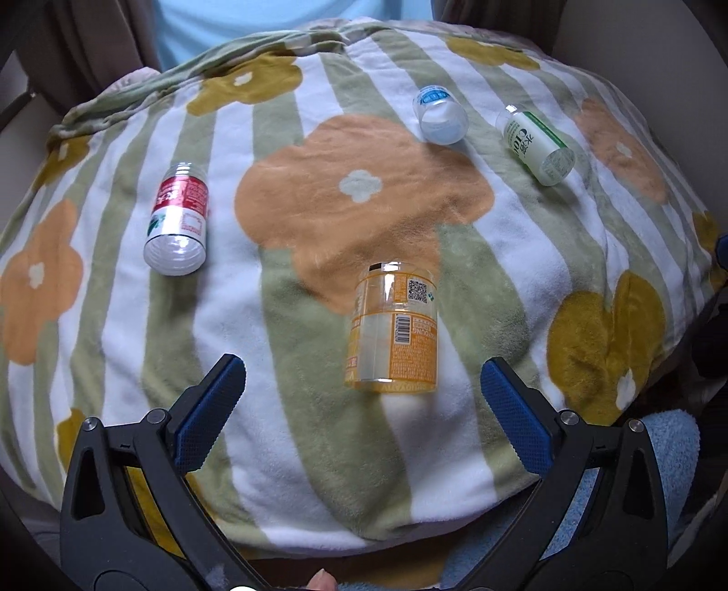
Relative to the camera, the point at (283,307) is deeper than the point at (260,439) by 50 mm.
The point at (258,57) has a depth from the camera of 441 mm.
The scene depth at the point at (291,124) is 352 mm.
The Euclidean distance from the point at (360,371) to the point at (283,307) measures 100 mm.
Of the point at (360,371) and the point at (148,202), the more distant from the viewpoint is the point at (148,202).
The scene depth at the point at (141,358) is 196 mm.
